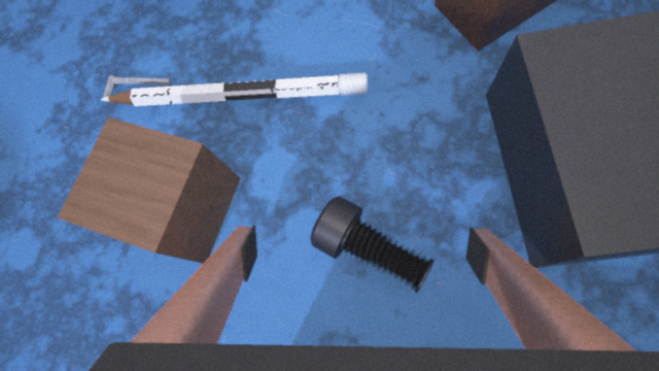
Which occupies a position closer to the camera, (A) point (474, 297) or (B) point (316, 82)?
(A) point (474, 297)

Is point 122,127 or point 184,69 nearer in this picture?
point 122,127

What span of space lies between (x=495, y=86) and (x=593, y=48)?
40mm

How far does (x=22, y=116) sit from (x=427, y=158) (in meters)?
0.226

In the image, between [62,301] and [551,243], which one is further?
[62,301]

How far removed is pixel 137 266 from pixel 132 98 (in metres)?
0.087

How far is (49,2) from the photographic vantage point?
244 millimetres

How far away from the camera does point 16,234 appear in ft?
0.657

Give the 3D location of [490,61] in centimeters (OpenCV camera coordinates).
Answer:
(8.1, -6.2, 19.6)

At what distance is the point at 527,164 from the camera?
0.506 feet

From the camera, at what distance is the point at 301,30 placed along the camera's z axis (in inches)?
8.47

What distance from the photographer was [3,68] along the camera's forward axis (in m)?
0.233

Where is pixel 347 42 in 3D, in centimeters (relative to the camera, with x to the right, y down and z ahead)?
(1.0, -7.7, 20.9)

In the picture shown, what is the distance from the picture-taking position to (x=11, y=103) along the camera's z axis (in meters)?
0.225

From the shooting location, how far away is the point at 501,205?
17.5 centimetres

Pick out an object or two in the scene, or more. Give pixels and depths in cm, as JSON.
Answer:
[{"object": "hex key", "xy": [132, 80], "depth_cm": 21.5}, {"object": "block", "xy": [582, 138], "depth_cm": 13.3}, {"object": "bolt", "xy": [366, 243], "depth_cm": 15.8}, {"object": "cube", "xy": [152, 192], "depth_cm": 14.8}, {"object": "pencil", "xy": [244, 91], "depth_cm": 19.7}]

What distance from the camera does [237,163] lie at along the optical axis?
197 millimetres

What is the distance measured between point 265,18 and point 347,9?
4.7 centimetres
